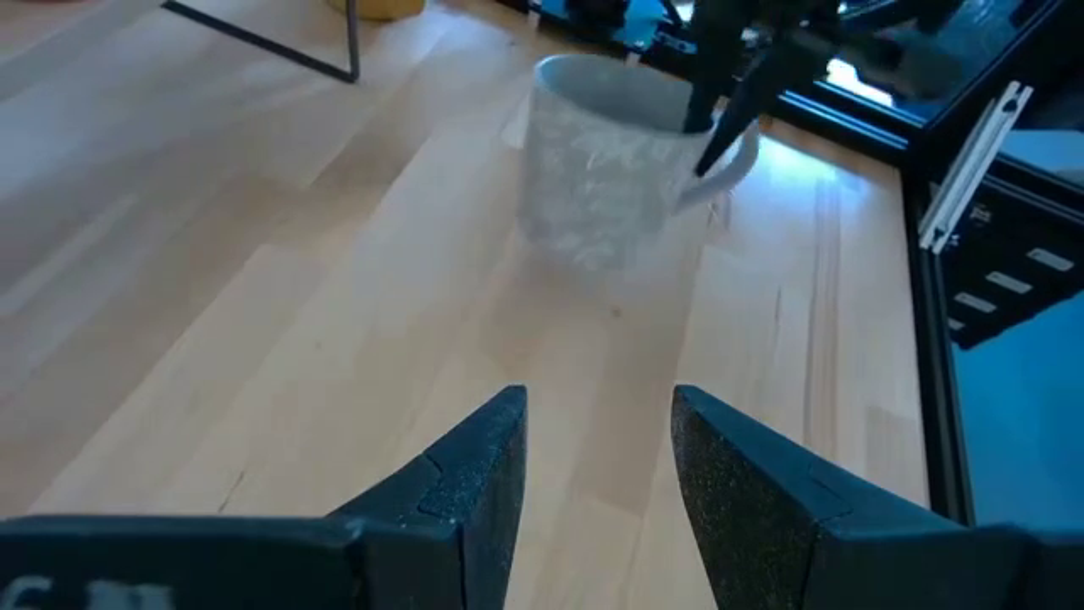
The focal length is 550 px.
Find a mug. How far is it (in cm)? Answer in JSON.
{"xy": [612, 155], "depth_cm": 29.5}
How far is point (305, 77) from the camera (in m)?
0.445
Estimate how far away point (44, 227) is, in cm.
32.7
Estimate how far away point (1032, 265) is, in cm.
59.4
